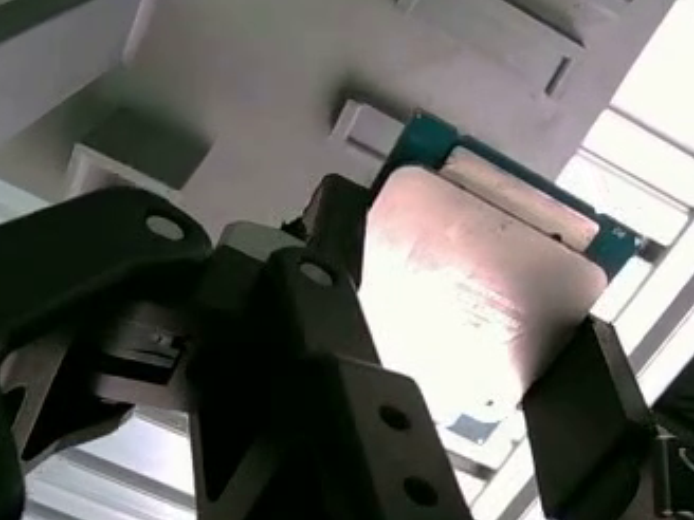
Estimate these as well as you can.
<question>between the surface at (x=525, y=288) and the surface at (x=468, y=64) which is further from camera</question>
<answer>surface at (x=468, y=64)</answer>
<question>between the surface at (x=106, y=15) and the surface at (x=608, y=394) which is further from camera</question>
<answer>surface at (x=106, y=15)</answer>
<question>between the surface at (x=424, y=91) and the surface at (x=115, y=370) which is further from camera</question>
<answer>surface at (x=424, y=91)</answer>
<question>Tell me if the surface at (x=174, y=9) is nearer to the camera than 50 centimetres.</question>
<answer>Yes</answer>
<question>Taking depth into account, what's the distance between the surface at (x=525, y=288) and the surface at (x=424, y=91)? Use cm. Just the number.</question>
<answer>14.2</answer>
